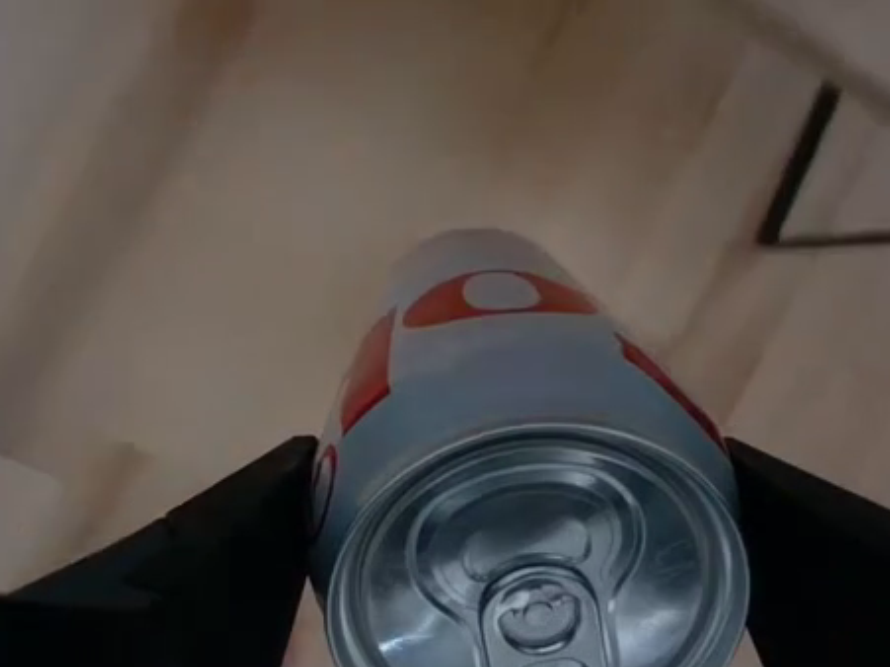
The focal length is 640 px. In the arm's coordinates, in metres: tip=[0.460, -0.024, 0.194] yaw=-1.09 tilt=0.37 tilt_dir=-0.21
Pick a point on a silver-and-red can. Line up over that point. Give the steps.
Silver-and-red can: at (533, 533)
Spot straight below the gripper: (513, 472)
Offset right in the picture ~ -0.006 m, after correcting for the viewing angle (in raw pixels, the point is right of the landing spot)
Offset up in the picture ~ -0.003 m
Picture right, in the arm's axes = (cos(yaw), sin(yaw)) = (cos(-1.09), sin(-1.09)) = (0.462, -0.887)
Picture up, in the arm's axes = (-sin(yaw), cos(yaw)) = (0.887, 0.462)
Move = offset right * picture right + offset up * picture up = -0.006 * (0.462, -0.887) + (-0.003) * (0.887, 0.462) = (-0.005, 0.004) m
Target = tip + move = (0.460, -0.024) + (-0.005, 0.004) = (0.455, -0.020) m
Length of the move = sqrt((-0.005)**2 + 0.004**2) = 0.006 m
Lined up already (within 0.02 m)? 0.006 < 0.02, so yes
